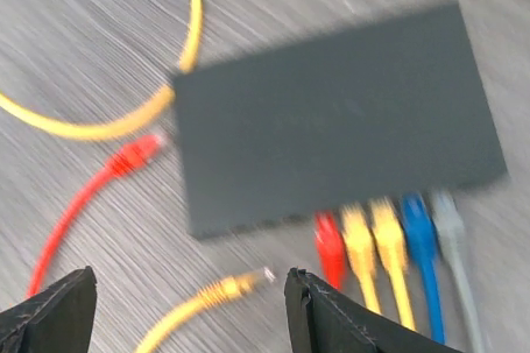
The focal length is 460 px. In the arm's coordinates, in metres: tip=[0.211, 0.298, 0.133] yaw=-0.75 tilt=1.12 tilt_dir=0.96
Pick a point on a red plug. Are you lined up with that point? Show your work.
Red plug: at (134, 155)
Where the gripper would land if it went straight down: (249, 304)
Gap right in the image ≈ -0.066 m
Gap up in the image ≈ 0.090 m
Image right, in the arm's axes = (cos(yaw), sin(yaw)) = (cos(-0.75), sin(-0.75)) = (0.732, -0.682)
Image up, in the arm's axes = (-sin(yaw), cos(yaw)) = (0.682, 0.732)
Move = gap right × image right + gap up × image up = -0.066 × (0.732, -0.682) + 0.090 × (0.682, 0.732) = (0.013, 0.111) m
New position = tip + move = (0.211, 0.298) + (0.013, 0.111) = (0.224, 0.409) m
Length of the move = √(0.013² + 0.111²) = 0.112 m
Lined up (within 0.02 m)? 0.112 ≥ 0.02, so no
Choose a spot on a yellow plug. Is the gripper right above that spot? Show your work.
Yellow plug: at (357, 237)
Where the gripper would land if it went straight down: (249, 304)
Gap right in the image ≈ 0.059 m
Gap up in the image ≈ 0.032 m
Image right, in the arm's axes = (cos(yaw), sin(yaw)) = (cos(-0.75), sin(-0.75)) = (0.732, -0.682)
Image up, in the arm's axes = (-sin(yaw), cos(yaw)) = (0.682, 0.732)
Move = gap right × image right + gap up × image up = 0.059 × (0.732, -0.682) + 0.032 × (0.682, 0.732) = (0.065, -0.017) m
New position = tip + move = (0.211, 0.298) + (0.065, -0.017) = (0.276, 0.281) m
Length of the move = √(0.065² + (-0.017)²) = 0.067 m
Lined up (within 0.02 m)? 0.067 ≥ 0.02, so no
